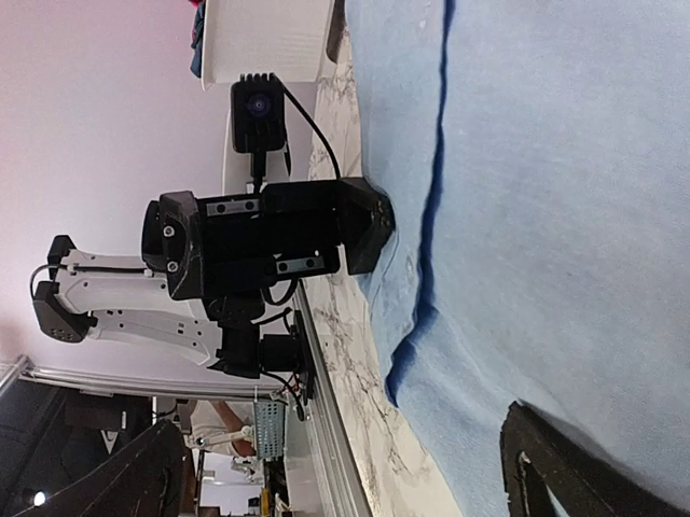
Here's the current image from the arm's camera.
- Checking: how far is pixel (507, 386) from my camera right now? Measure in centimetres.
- 10.8 cm.
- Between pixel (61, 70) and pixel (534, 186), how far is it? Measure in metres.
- 0.846 m.
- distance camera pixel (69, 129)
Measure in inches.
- 23.3 in.
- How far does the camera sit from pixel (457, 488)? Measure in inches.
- 5.0 in.
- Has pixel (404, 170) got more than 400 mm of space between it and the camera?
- No.
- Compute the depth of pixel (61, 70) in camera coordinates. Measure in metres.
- 0.549 m.
